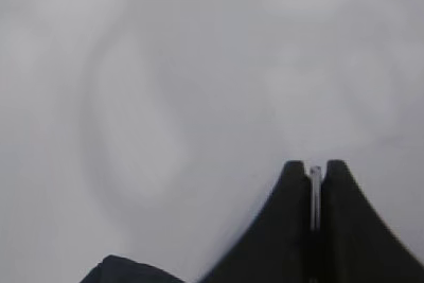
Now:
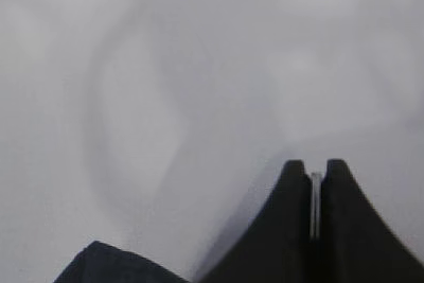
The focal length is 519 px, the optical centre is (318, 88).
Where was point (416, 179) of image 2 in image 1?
[401, 196]
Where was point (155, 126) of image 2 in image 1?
[153, 154]
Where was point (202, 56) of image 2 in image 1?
[200, 87]
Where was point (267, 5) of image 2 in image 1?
[261, 39]
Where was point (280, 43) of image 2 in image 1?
[273, 74]
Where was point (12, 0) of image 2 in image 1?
[11, 36]
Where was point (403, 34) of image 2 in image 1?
[387, 64]
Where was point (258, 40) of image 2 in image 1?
[252, 71]
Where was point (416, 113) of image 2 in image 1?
[400, 136]
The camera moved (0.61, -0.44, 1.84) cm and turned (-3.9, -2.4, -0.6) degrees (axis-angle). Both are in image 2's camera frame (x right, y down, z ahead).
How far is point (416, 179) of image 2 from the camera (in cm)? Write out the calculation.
In image 1: (401, 196)
Lens distortion: small
With the camera's turn undone = (401, 196) rotated by (3.9, 2.4, 0.6) degrees = (421, 161)
Disparity in y = 161 - 179 = -18 px
Pixels from centre = 161 - 88 = 73 px
Depth = (focal length · move down - pixels from centre · move ahead) / disparity = (519 · (-0.44) - 73 · 1.84) / (-18) = (-228.36 - 134.32) / (-18) = -362.68 / (-18) = 20.1 cm
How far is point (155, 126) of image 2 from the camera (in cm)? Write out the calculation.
In image 1: (153, 154)
Lens distortion: small
With the camera's turn undone = (153, 154) rotated by (3.9, 2.4, 0.6) degrees = (177, 116)
Disparity in x = 177 - 155 = 22 px
Pixels from centre = 177 - 318 = -141 px
Depth = (focal length · move right - pixels from centre · move ahead) / disparity = (519 · 0.61 - (-141) · 1.84) / 22 = (316.59 - (-259.44)) / 22 = 576.03 / 22 = 26.2 cm
